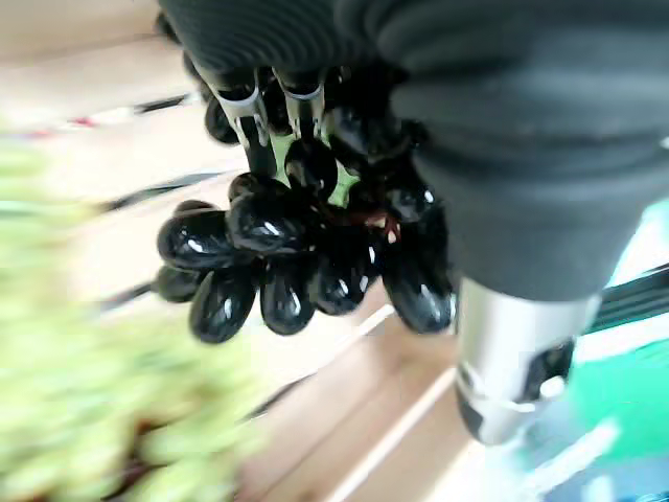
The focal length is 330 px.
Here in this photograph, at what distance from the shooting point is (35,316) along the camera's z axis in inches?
8.02

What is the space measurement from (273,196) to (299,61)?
0.042 meters

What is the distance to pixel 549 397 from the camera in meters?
0.070

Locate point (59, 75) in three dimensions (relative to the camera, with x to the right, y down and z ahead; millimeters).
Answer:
(-219, -151, 252)

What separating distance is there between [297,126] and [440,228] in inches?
2.49

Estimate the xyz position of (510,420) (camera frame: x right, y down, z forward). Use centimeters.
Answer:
(3.8, 3.4, 7.3)

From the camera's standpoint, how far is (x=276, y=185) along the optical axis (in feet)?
0.354

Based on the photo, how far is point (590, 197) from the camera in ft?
0.151

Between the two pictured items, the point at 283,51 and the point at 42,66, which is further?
the point at 42,66

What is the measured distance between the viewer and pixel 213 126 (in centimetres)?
13.3

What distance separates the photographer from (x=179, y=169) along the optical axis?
1.030 feet

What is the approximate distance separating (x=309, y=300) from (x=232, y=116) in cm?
6.9

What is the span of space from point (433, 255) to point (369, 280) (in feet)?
0.071

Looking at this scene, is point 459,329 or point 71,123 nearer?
point 459,329

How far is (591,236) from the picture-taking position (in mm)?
50

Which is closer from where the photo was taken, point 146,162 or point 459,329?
point 459,329

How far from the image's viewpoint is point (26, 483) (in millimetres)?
190
